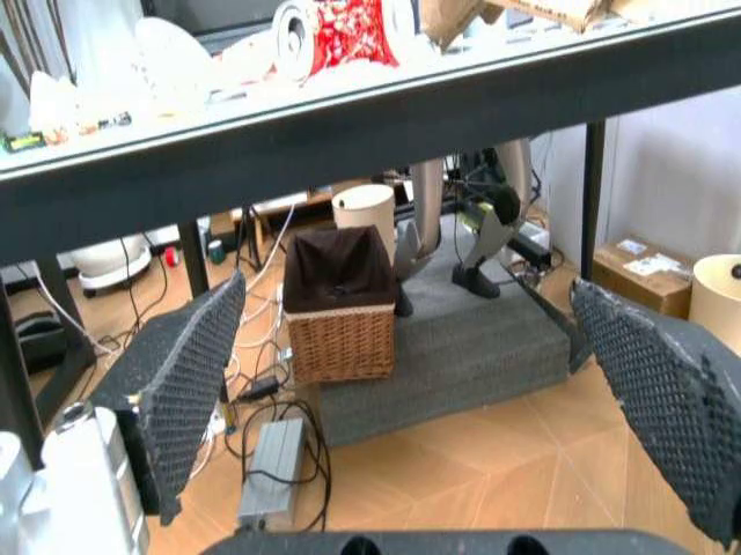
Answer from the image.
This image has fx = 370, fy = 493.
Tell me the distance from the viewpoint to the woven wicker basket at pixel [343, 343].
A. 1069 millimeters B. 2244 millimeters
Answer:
A
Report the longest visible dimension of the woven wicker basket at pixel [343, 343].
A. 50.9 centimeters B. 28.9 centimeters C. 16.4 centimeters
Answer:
B
